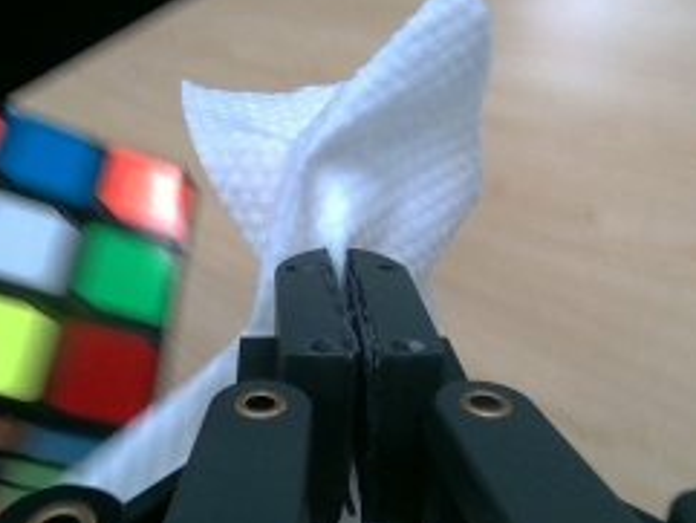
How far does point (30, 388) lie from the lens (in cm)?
8.8

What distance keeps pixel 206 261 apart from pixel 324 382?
22.4 cm

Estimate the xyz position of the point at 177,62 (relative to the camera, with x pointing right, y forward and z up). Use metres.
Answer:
(-0.128, 0.461, 0.150)

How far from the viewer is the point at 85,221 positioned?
0.339 feet

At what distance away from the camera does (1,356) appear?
0.086 metres

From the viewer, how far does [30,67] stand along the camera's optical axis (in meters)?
0.892

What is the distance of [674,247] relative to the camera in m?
0.254

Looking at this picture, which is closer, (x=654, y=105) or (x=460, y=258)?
(x=460, y=258)

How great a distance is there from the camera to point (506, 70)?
369mm

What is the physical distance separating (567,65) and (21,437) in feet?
1.147

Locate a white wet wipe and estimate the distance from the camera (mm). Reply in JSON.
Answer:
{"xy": [368, 171], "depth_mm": 118}

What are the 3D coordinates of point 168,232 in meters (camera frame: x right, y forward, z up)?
(-0.033, 0.113, 0.005)

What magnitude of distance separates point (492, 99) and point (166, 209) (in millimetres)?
272

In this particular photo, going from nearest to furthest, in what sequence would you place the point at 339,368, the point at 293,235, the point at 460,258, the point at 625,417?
the point at 339,368 < the point at 293,235 < the point at 625,417 < the point at 460,258

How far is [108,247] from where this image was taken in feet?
0.341

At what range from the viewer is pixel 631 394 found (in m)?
0.211

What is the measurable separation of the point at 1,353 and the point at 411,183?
7.7 centimetres

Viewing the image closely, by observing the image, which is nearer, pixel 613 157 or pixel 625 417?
pixel 625 417
